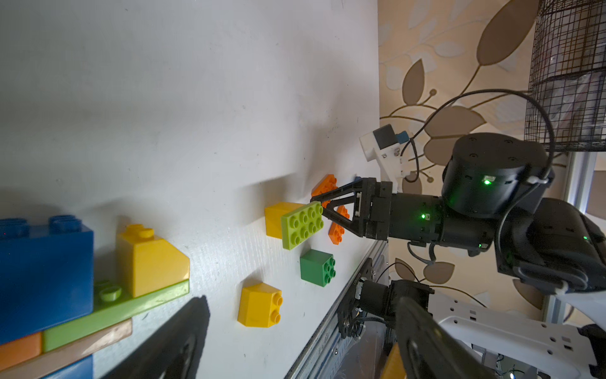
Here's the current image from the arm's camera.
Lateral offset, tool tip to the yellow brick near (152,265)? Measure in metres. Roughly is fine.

Left 0.09 m

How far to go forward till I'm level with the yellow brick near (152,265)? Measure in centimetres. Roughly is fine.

Approx. 3 cm

